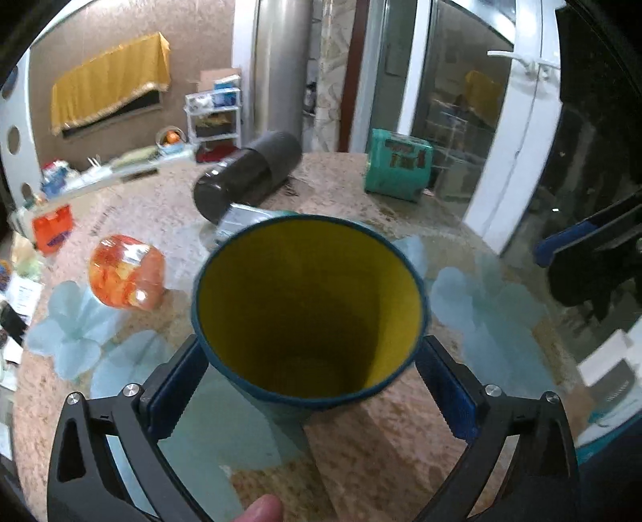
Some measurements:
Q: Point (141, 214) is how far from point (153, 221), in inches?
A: roughly 1.6 in
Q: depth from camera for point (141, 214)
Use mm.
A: roughly 295 mm
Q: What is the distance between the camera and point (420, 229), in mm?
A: roughly 316 mm
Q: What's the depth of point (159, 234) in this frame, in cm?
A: roughly 26.5 cm
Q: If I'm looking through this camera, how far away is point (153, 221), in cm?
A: roughly 28.3 cm
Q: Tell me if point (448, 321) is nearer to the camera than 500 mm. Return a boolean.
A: true
